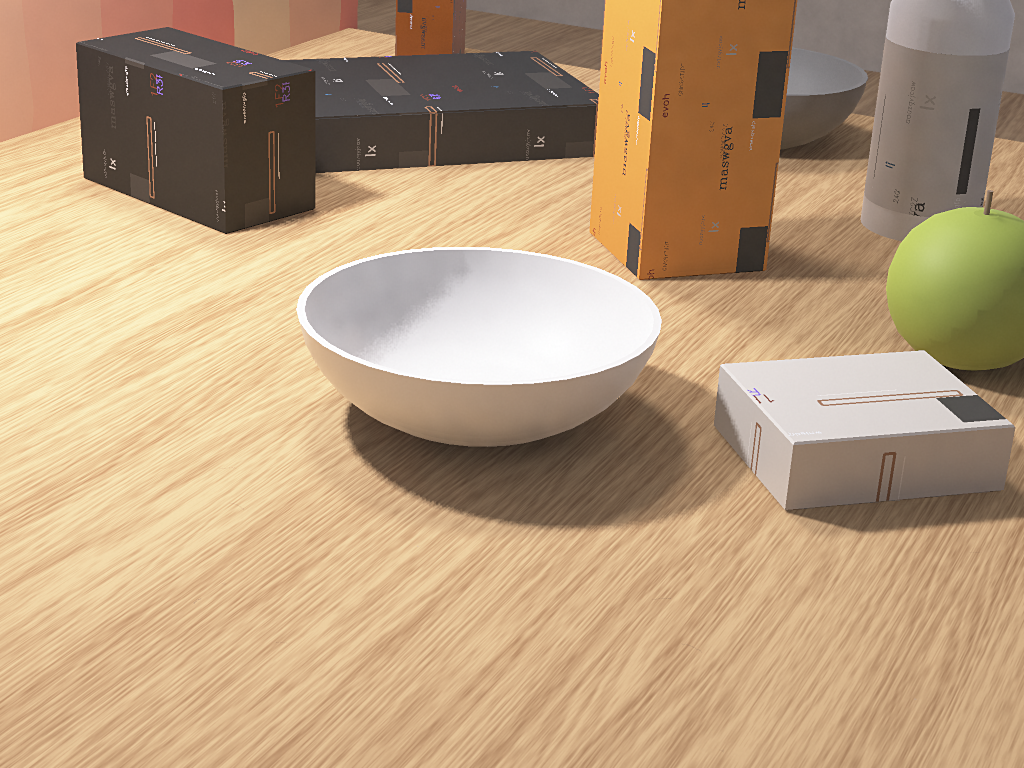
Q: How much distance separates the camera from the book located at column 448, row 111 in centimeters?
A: 95.7
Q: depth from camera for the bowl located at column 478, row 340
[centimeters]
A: 71.2
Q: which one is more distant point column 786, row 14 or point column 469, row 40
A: point column 469, row 40
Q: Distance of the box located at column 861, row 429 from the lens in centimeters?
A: 61.1
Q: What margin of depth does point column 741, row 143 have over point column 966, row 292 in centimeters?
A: 10.6
